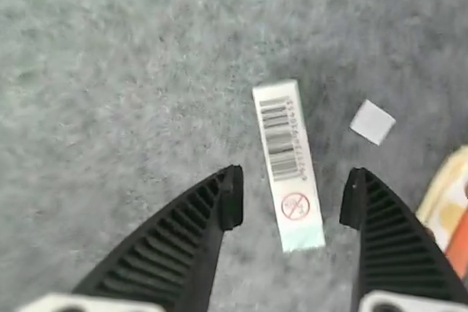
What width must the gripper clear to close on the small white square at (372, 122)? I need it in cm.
1.4 cm
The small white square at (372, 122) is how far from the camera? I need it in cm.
15.2 cm
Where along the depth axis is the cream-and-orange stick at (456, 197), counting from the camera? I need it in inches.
5.7 in
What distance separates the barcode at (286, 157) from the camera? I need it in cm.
13.9 cm
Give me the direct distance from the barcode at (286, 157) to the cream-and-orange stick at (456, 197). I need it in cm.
6.3 cm
